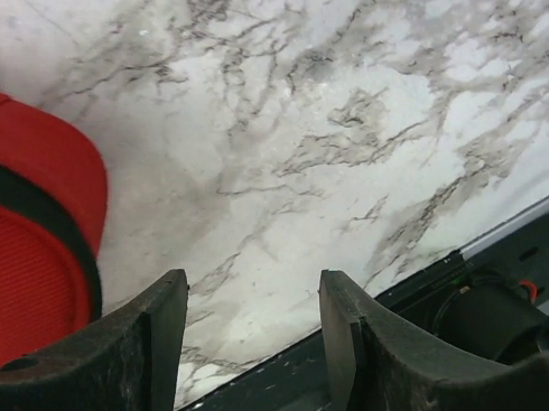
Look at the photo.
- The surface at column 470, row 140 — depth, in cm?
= 26.9
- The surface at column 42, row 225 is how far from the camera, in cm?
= 13.1
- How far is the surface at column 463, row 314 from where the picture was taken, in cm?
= 28.4
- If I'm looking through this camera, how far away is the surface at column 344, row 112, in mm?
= 240
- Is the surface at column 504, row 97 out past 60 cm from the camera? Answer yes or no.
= No.
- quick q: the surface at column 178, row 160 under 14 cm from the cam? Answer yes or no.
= No.
